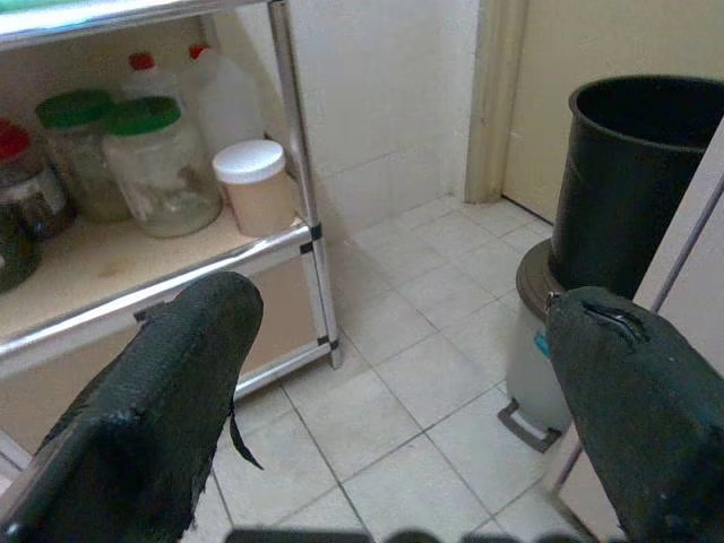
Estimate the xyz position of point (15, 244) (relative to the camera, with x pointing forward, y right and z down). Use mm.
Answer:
(701, -537, -40)

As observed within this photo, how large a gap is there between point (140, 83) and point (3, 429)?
1.863 ft

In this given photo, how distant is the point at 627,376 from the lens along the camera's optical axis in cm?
7.1

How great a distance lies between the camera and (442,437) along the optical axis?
87.9 centimetres

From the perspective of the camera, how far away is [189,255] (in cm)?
73.7

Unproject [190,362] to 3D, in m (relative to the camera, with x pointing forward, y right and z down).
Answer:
(0.068, -0.026, 0.013)

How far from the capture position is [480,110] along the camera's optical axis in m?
1.241

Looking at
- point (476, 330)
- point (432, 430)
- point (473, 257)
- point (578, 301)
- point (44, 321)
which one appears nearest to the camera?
point (578, 301)

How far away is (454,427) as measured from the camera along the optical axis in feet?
2.921

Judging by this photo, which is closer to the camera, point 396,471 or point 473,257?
point 396,471

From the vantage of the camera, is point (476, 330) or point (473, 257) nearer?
point (476, 330)

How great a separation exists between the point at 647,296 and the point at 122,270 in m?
0.707

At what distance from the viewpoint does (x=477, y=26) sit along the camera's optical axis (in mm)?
1132

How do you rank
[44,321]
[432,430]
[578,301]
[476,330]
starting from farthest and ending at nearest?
[476,330] → [432,430] → [44,321] → [578,301]

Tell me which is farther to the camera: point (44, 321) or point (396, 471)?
point (396, 471)

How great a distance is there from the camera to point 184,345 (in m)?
0.068

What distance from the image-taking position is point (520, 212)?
1.349 metres

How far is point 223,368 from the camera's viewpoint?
0.082 meters

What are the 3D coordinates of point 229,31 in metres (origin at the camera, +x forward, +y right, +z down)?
(0.883, -0.264, -0.462)

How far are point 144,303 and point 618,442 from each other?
711 millimetres

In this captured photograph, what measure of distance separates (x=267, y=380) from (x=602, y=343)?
878 millimetres

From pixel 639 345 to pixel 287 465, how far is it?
87.8 centimetres

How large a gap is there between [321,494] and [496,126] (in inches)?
40.12
